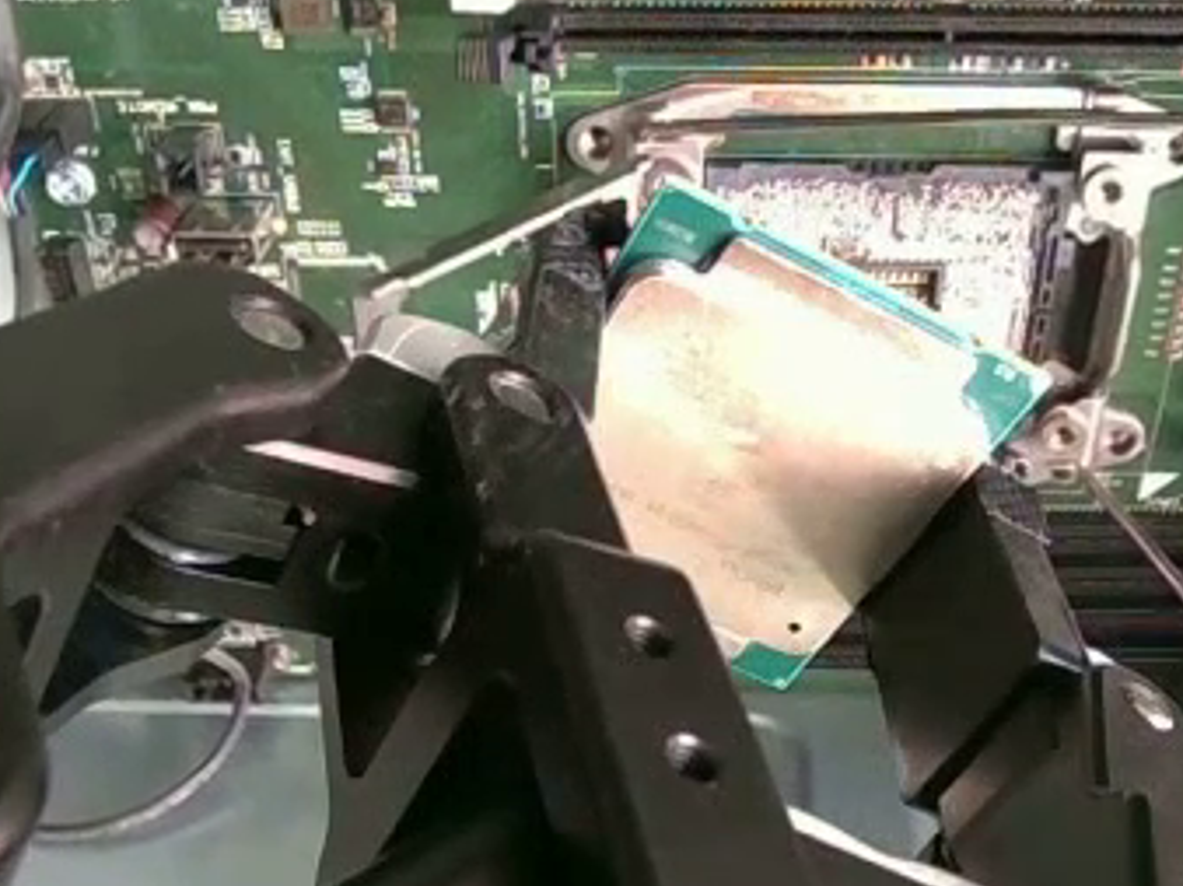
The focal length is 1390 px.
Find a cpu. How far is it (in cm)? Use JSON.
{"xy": [785, 443], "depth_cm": 14.4}
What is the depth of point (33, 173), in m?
0.23
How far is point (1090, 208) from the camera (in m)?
0.22
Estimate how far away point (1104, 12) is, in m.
0.21
